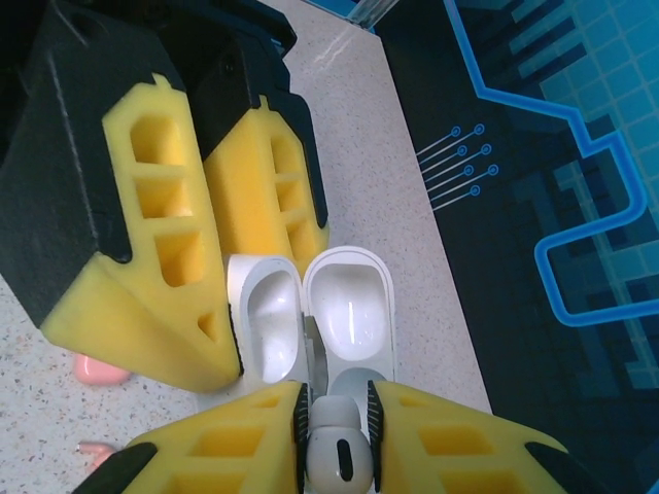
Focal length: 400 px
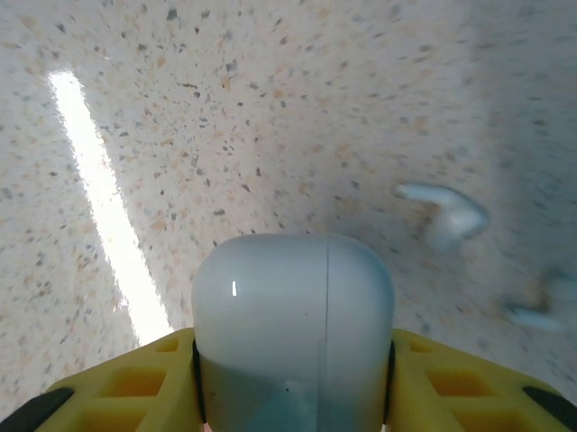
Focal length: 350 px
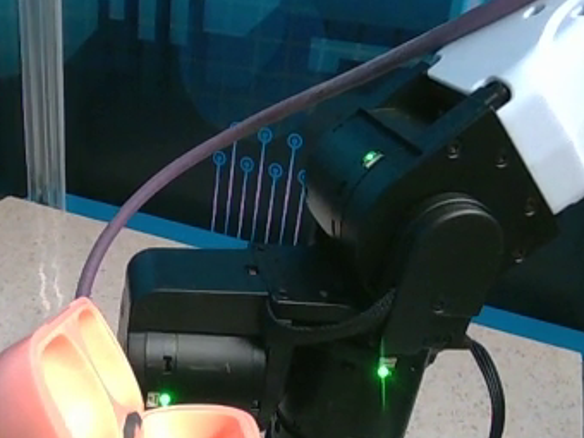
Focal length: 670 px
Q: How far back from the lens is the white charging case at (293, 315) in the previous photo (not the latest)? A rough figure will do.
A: roughly 7 cm
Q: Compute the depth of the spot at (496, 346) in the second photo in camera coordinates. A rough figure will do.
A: roughly 15 cm
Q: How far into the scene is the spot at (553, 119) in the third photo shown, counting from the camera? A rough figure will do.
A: roughly 23 cm
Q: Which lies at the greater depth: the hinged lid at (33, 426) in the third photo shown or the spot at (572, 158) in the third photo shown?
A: the spot at (572, 158) in the third photo shown
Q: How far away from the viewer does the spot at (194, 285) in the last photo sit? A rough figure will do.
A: roughly 24 cm
